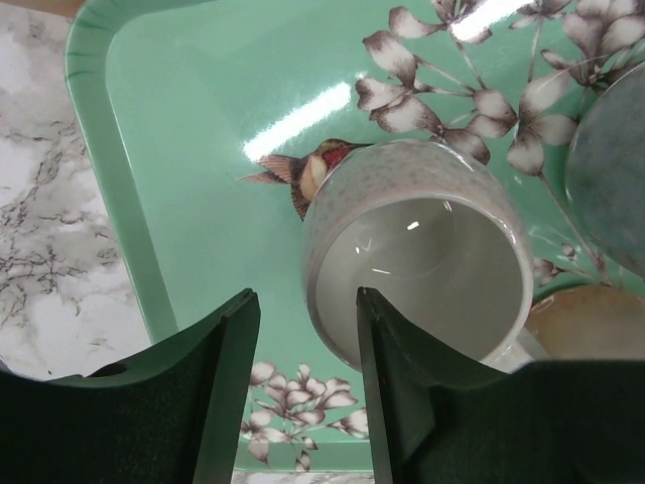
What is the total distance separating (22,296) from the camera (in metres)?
0.273

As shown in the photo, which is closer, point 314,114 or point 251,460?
point 314,114

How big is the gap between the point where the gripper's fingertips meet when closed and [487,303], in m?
0.071

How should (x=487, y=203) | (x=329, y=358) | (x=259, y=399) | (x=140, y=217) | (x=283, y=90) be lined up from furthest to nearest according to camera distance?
1. (x=259, y=399)
2. (x=329, y=358)
3. (x=140, y=217)
4. (x=283, y=90)
5. (x=487, y=203)

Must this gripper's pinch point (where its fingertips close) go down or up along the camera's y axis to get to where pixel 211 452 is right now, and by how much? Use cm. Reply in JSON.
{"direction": "down", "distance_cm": 2.5}

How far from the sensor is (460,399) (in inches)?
1.63

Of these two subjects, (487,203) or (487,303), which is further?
(487,303)

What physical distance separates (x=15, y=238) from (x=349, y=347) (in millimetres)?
240

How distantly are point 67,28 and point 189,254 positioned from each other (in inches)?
5.32

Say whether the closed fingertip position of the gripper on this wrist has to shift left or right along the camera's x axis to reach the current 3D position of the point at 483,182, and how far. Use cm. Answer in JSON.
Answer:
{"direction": "right", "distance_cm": 6.1}

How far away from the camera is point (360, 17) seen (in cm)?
18.5

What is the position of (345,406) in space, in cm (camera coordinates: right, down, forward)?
(1.3, 11.0, 27.1)

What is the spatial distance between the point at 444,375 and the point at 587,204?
0.131 metres

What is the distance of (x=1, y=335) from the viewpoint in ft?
0.945

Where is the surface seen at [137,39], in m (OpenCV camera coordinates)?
(-0.097, -0.106, 0.200)

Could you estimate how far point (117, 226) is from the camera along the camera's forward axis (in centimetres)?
22.4

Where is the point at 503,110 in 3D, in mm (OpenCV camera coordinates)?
(87, -67, 192)

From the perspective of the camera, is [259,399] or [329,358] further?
[259,399]

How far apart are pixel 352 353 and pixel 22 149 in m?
0.230

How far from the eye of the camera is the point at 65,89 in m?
0.217

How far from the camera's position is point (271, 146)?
0.212 meters

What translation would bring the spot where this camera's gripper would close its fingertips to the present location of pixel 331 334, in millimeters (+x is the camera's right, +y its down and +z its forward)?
(9, 15, 1)

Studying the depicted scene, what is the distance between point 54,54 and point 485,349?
0.257 metres

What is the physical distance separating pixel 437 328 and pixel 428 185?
7.2 cm

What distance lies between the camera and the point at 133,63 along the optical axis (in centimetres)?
20.4

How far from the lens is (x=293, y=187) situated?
0.218 metres

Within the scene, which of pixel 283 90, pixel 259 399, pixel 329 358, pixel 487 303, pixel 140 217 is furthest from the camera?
pixel 259 399
